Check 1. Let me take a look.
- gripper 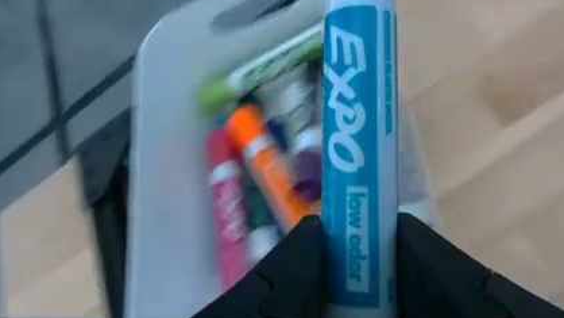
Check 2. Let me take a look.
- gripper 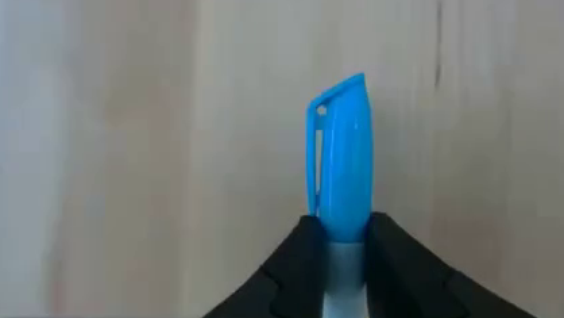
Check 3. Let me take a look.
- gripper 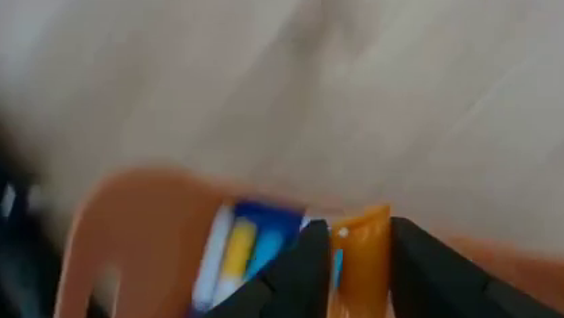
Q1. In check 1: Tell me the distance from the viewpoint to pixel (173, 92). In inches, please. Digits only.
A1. 11

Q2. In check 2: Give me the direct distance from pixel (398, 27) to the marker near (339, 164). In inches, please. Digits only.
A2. 2

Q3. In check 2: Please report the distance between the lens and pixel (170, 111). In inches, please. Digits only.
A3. 6

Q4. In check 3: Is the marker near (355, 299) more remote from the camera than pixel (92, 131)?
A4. No.

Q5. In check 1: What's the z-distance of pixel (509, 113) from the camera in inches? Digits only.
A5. 9

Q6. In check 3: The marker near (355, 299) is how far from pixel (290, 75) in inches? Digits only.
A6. 7

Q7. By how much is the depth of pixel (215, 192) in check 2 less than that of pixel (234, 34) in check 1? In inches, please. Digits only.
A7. 5

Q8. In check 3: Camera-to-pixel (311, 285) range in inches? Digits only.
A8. 3

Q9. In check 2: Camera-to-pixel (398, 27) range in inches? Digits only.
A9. 5

